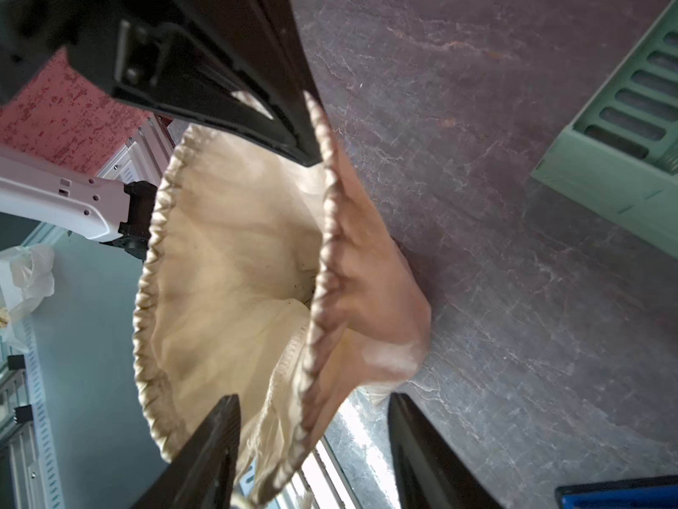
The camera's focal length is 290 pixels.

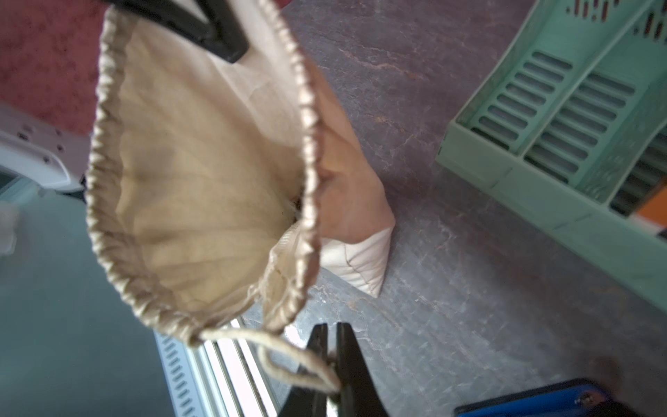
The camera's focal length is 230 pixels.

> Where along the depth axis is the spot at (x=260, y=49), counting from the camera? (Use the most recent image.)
11.7cm.
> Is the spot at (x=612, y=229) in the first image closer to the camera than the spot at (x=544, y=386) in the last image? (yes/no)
No.
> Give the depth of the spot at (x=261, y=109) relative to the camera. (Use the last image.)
15.2cm.
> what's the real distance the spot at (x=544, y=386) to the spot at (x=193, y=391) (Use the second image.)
44.4cm.
